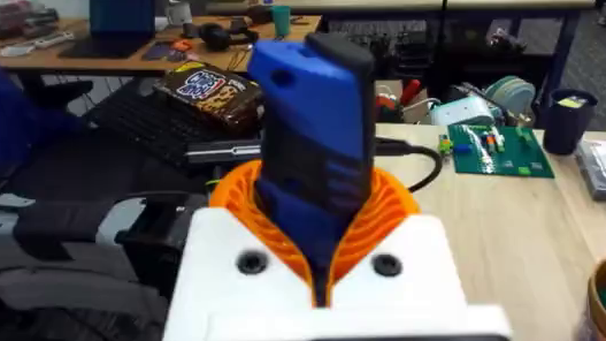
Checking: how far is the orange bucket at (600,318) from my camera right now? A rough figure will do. 40 centimeters
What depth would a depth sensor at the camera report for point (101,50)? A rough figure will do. 167 centimeters
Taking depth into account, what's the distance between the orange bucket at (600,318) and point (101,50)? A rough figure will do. 178 centimeters
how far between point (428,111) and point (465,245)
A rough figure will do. 57 centimeters
